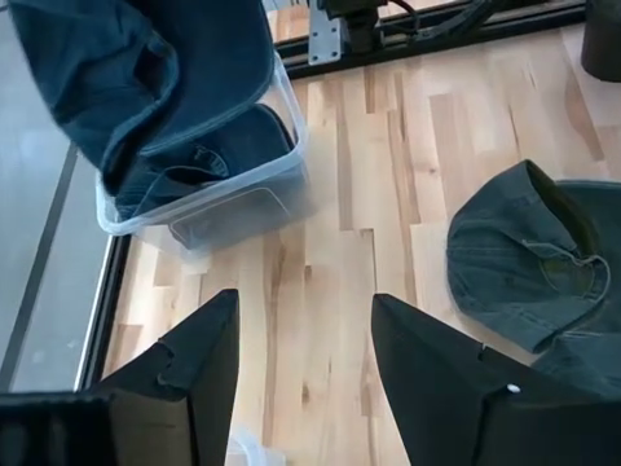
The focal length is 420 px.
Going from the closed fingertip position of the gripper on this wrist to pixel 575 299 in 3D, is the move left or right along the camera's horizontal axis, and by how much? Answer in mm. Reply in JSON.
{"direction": "right", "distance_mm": 261}

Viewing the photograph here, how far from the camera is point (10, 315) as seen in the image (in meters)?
1.727

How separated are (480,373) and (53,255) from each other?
2.141 metres

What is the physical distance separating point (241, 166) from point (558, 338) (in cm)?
38.4

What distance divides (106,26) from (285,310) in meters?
0.386

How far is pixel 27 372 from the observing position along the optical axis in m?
1.584

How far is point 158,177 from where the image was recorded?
51.7 cm

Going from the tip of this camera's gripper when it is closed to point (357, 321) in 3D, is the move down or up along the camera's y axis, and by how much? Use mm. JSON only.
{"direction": "down", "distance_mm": 93}

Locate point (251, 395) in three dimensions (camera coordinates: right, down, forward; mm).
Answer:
(-75, 206, 524)

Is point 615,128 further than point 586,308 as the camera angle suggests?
Yes

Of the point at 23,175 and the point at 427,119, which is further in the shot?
the point at 23,175

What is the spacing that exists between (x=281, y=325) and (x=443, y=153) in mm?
351

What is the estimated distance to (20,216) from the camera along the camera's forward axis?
198.4cm

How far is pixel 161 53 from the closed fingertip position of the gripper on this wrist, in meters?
0.337

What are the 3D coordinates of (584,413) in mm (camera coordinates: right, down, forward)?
(29, 19, 46)

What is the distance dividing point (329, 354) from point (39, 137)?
2406 mm

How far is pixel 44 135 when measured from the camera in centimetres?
222.9

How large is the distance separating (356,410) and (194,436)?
470mm

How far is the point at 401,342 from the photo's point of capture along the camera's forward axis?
0.087 metres

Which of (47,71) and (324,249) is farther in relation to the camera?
(324,249)

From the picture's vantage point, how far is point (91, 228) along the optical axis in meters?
1.850

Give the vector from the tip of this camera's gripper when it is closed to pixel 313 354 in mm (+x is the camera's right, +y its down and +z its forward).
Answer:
(3, 134, 423)

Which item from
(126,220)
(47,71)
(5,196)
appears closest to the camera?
(47,71)

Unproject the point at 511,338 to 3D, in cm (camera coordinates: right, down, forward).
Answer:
(20.4, 10.8, 44.4)

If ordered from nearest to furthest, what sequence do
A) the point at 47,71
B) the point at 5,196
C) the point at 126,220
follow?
the point at 47,71
the point at 126,220
the point at 5,196

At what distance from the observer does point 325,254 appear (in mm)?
598

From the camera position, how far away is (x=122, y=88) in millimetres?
388
